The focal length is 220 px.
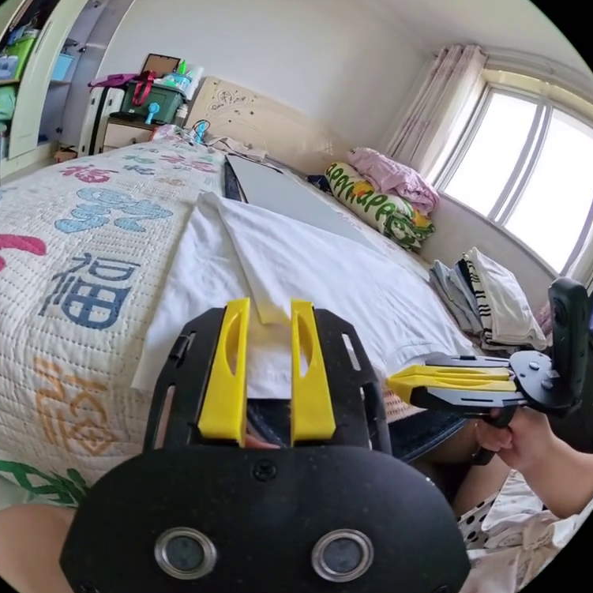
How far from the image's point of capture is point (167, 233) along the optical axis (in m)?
0.328

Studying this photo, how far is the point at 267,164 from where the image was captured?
82.74 inches

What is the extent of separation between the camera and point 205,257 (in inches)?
12.33

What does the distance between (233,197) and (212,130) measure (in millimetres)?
2240

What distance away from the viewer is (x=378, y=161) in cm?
196.9

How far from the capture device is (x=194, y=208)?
0.444 metres

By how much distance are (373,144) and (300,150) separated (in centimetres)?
116.2

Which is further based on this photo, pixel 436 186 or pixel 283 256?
pixel 436 186

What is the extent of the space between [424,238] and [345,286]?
2.298 meters

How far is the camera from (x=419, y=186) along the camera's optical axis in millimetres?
1867

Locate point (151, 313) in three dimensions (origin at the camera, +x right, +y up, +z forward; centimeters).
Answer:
(-14.6, -1.8, 19.5)

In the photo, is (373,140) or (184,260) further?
(373,140)

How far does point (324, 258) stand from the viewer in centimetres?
48.9

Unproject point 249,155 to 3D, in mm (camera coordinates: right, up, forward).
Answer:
(-455, 1471, 2036)

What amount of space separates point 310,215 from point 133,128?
2001mm

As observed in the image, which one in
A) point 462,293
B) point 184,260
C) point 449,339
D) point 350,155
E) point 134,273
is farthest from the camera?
point 350,155

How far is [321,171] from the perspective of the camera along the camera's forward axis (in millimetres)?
2755

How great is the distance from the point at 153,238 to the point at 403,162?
10.173ft

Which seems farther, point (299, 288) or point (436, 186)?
point (436, 186)

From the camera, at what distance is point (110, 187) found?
356mm

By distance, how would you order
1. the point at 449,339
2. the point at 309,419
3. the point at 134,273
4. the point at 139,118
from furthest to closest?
1. the point at 139,118
2. the point at 449,339
3. the point at 134,273
4. the point at 309,419

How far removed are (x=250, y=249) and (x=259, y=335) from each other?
0.593 feet

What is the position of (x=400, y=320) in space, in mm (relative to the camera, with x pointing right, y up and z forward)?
(219, -49, 443)
